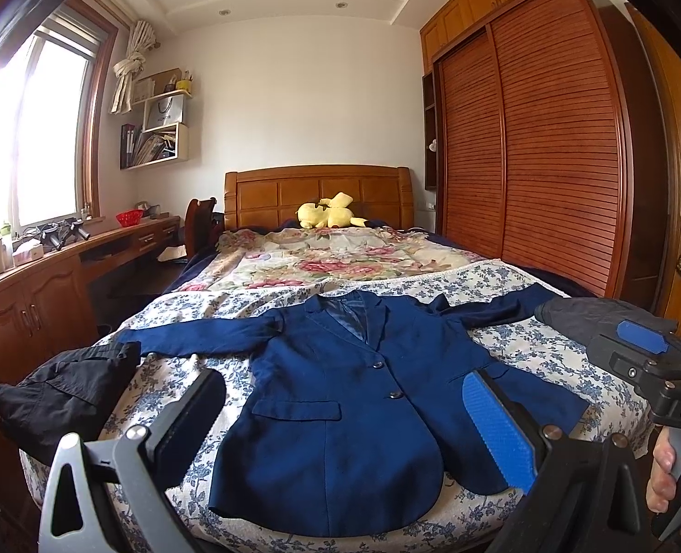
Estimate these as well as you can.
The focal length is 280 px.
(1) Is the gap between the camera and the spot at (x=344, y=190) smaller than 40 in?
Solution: no
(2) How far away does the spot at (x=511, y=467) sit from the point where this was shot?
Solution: 6.1 cm
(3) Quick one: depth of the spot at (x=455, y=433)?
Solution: 30.8 cm
